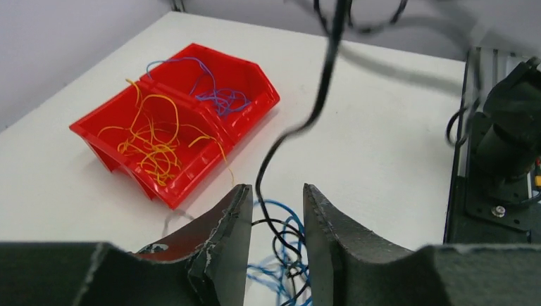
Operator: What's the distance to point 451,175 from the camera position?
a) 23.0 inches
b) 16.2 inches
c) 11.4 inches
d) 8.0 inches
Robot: b
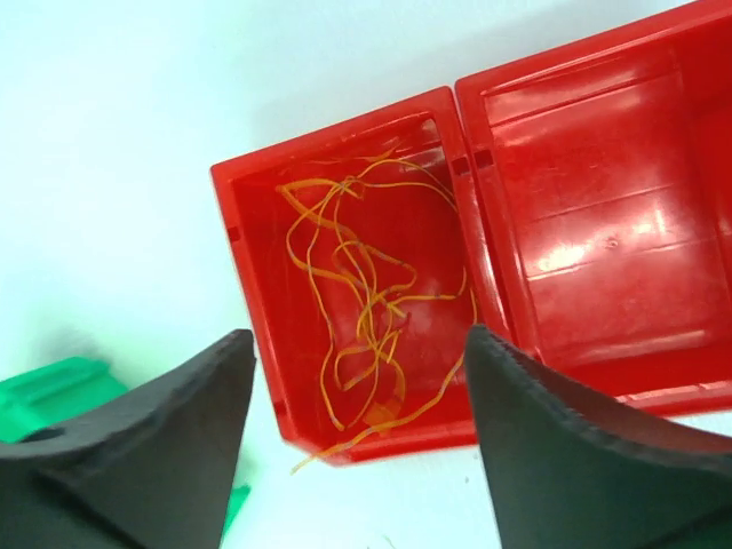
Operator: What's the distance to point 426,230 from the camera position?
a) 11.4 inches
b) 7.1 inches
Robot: a
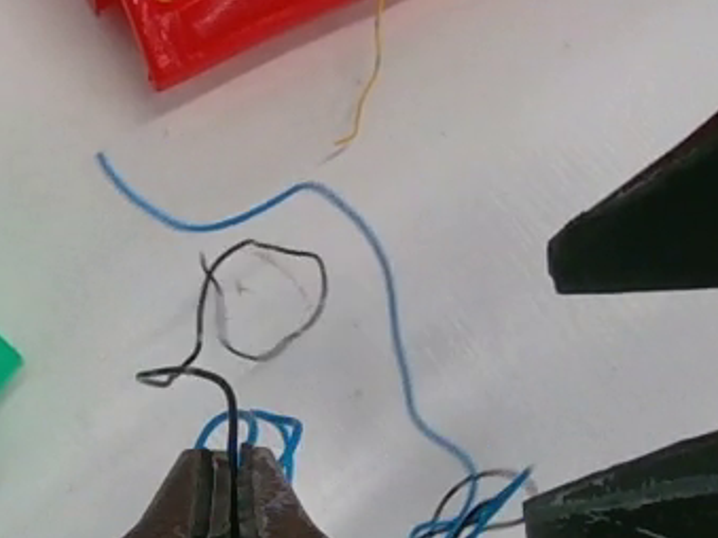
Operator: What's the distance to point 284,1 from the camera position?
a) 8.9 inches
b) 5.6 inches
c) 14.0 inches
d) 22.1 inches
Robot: c
